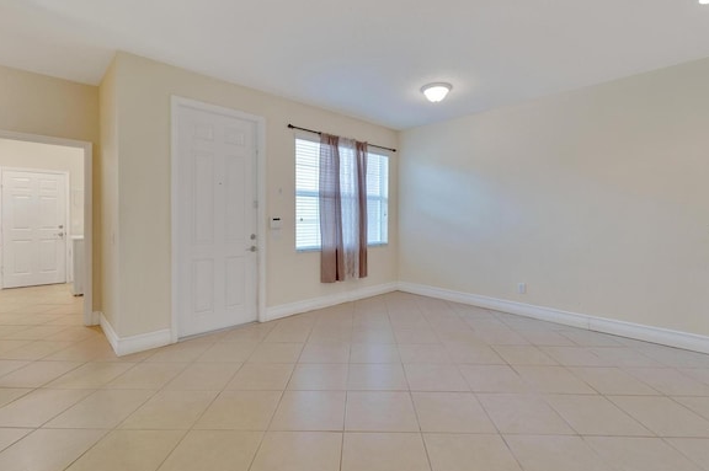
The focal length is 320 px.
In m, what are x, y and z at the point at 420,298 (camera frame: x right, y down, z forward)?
(1.04, 0.98, 5.03)

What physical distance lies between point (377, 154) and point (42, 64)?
13.1ft

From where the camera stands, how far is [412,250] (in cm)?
533

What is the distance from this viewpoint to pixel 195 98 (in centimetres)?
332

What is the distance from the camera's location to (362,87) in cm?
363

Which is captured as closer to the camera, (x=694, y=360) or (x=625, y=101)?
(x=694, y=360)

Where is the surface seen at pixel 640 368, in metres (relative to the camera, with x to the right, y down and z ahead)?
(2.38, 1.10, 2.63)

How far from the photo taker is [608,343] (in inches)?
125

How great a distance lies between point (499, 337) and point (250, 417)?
2.55m

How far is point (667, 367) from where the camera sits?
2.65 m

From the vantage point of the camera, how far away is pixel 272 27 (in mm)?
2507

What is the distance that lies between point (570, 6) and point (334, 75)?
2066mm

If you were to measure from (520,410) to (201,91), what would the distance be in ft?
13.0

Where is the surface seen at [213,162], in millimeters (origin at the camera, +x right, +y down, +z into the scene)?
(-1518, -790, 3490)

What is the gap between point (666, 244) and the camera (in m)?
3.10

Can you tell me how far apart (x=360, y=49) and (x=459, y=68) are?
104 cm

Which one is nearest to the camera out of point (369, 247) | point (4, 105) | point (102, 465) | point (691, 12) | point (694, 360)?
point (102, 465)

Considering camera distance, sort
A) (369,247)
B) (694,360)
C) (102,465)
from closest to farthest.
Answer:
(102,465), (694,360), (369,247)

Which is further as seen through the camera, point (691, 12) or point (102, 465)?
point (691, 12)

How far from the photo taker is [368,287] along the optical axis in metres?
5.15

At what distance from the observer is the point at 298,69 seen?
3200 millimetres

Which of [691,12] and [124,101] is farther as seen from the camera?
[124,101]

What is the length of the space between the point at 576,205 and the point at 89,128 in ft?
18.6
